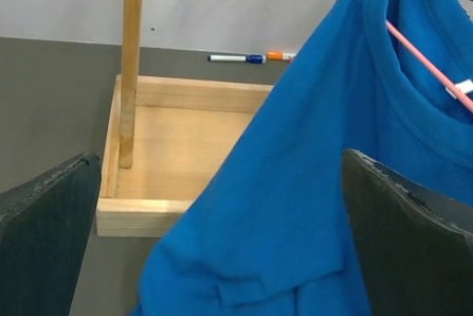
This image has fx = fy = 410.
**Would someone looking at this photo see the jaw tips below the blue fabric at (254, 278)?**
no

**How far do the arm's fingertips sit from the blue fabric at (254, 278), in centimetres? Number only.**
26

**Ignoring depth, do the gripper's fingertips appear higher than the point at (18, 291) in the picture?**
yes

